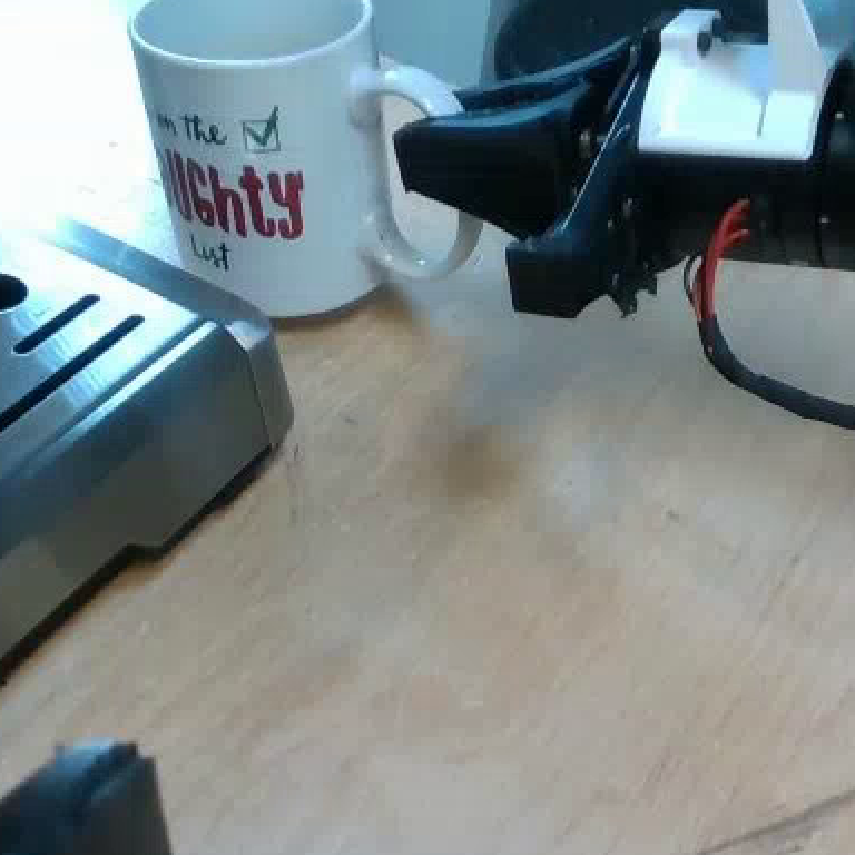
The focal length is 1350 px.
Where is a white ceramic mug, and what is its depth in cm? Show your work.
Location: (254, 143)
Endpoints: (161, 167), (454, 100)
Size in the image = √((454 - 161)² + (167 - 100)²) = 301 px
Physical size ≈ 10.4 cm
Distance = focal length · physical size / size in the image = 1350 · 10.4 / 301 = 46.6 cm
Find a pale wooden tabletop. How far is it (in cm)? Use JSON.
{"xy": [586, 586], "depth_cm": 43.3}
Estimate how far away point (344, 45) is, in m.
0.42
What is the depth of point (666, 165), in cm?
37.9
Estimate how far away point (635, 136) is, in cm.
37.9
